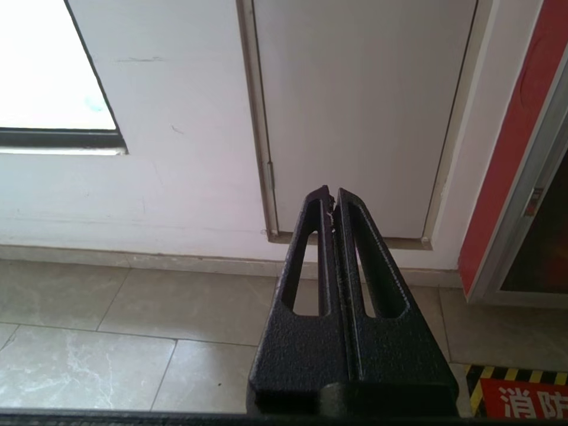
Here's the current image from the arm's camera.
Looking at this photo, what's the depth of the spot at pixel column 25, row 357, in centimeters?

Approximately 133.1 cm.

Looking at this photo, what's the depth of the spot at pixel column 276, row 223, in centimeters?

Approximately 135.5 cm.

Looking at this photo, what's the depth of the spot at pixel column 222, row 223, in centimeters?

Approximately 134.4 cm.

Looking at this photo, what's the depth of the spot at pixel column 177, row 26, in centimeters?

Approximately 93.1 cm.

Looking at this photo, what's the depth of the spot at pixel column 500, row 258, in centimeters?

Approximately 101.3 cm.

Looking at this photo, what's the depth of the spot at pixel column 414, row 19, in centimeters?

Approximately 86.7 cm.

